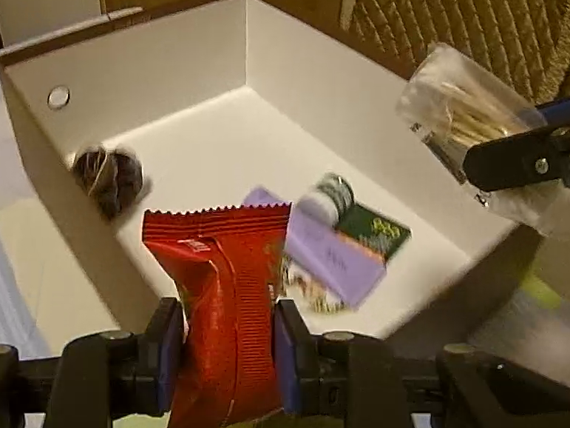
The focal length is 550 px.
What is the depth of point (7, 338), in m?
0.341
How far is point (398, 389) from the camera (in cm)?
8.1
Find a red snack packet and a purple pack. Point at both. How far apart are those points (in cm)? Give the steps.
Red snack packet: at (231, 312), depth ≈ 14.2 cm
Purple pack: at (334, 257), depth ≈ 37.6 cm
Difference in the image plane ≈ 7.5 cm
Depth difference = 37.6 − 14.2 = 23.4 cm
Distance = √(difference in the image plane² + depth difference²) = √(7.5² + 23.4²) = 24.6 cm
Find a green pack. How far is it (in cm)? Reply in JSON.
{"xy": [378, 235], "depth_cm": 40.5}
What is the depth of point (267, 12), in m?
0.489
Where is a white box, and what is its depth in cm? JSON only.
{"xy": [168, 68], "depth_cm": 49.7}
